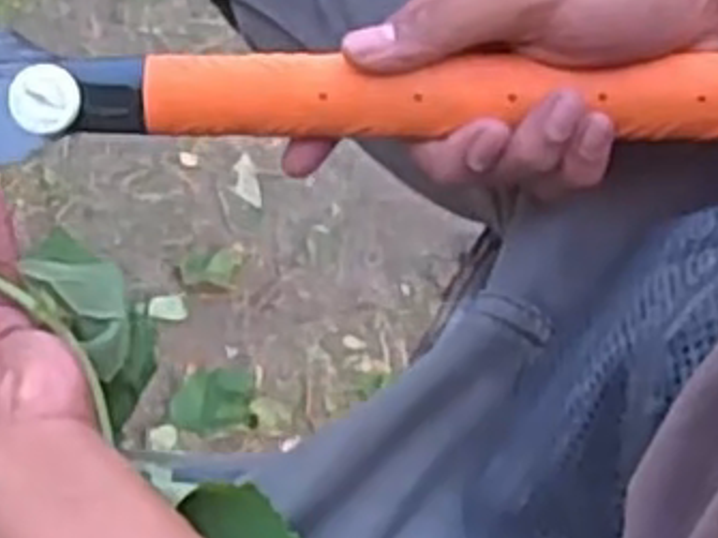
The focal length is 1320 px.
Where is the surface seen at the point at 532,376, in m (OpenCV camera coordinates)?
(0.064, 0.039, 0.503)

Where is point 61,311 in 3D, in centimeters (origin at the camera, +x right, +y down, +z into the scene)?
(-11.6, 1.6, 50.9)

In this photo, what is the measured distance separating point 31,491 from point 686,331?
21.4 cm

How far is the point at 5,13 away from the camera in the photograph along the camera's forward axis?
243.8 centimetres

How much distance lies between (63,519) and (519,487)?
0.150m

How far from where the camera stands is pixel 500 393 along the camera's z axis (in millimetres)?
496

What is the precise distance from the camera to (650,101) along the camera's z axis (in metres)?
0.465

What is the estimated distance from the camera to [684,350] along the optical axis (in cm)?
39.6

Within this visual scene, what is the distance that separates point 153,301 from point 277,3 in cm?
169.8

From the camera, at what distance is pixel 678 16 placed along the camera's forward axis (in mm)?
457

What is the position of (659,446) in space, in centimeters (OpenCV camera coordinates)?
(8.2, 4.8, 37.9)

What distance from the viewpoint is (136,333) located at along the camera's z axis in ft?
1.742

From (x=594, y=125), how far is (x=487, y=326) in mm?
82

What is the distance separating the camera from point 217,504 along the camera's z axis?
0.464 metres

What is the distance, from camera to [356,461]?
47.8 cm

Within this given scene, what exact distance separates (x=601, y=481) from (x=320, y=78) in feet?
0.548

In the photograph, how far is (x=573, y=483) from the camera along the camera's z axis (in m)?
0.438

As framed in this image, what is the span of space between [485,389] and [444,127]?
3.84 inches
